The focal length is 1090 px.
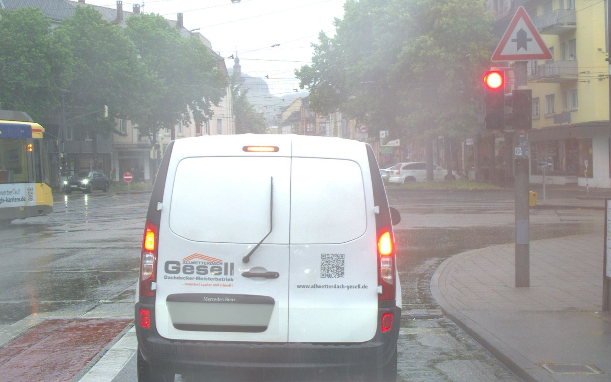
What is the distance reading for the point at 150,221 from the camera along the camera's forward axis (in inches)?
271

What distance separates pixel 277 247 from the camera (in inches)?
270

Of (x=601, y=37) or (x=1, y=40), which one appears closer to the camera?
(x=601, y=37)

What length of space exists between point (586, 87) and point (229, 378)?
21.1ft

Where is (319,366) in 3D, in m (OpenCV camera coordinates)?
(0.10, 1.11, 6.81)

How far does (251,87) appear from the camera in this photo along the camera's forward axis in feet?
22.4

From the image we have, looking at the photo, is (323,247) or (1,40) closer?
(323,247)

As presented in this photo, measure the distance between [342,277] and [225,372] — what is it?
94cm

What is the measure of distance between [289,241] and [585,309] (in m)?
6.28

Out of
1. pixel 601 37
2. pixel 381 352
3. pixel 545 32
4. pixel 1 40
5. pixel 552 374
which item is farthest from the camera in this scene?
pixel 1 40

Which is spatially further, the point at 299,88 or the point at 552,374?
the point at 552,374

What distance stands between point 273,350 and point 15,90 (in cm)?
7350

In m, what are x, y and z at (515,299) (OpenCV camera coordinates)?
(2.68, 1.42, 13.84)

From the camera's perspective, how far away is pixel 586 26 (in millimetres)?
11702

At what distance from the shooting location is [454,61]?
61.6 m

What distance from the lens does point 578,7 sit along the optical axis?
11.7 metres

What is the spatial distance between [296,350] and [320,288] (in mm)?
408

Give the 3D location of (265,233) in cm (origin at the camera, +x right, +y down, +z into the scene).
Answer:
(-24, 29, 685)

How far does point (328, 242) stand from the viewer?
22.4 ft

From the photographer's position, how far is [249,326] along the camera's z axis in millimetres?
6851

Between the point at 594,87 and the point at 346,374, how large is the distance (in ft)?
20.1

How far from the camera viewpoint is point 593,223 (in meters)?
11.7

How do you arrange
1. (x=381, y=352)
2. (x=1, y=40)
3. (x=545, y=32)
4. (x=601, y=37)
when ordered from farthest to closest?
(x=1, y=40) > (x=545, y=32) > (x=601, y=37) > (x=381, y=352)
